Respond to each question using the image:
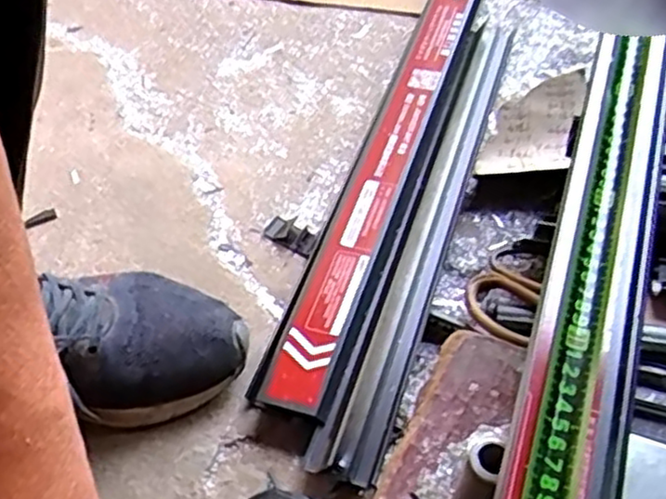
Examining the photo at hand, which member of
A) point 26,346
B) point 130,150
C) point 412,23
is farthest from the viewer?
point 412,23

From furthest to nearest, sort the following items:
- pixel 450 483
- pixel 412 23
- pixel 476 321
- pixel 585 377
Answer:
pixel 412 23 > pixel 476 321 > pixel 450 483 > pixel 585 377

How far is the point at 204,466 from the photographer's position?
0.475 meters

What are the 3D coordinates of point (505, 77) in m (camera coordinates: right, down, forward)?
(0.162, -0.162, 0.699)

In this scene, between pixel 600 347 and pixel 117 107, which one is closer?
pixel 600 347

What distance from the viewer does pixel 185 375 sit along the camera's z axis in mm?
478

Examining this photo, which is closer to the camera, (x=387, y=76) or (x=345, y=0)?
(x=387, y=76)

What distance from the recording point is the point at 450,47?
0.691 m

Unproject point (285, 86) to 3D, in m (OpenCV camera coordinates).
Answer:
(-0.047, -0.160, 0.723)

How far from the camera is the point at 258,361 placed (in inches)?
20.46

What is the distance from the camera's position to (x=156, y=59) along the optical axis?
2.530 ft

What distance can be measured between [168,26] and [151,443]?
19.53 inches

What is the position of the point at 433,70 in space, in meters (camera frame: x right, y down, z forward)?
(0.091, -0.163, 0.673)

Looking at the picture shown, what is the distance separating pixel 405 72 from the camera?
678 mm

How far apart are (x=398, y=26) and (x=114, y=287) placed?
0.428m

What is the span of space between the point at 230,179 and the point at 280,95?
121 millimetres

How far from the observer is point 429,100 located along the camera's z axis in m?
0.643

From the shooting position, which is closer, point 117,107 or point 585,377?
point 585,377

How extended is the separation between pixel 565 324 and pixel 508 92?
0.360 m

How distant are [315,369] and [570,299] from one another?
17.6cm

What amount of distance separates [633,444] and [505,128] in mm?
352

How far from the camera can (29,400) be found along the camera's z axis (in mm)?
233

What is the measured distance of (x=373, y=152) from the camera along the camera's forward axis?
24.63 inches
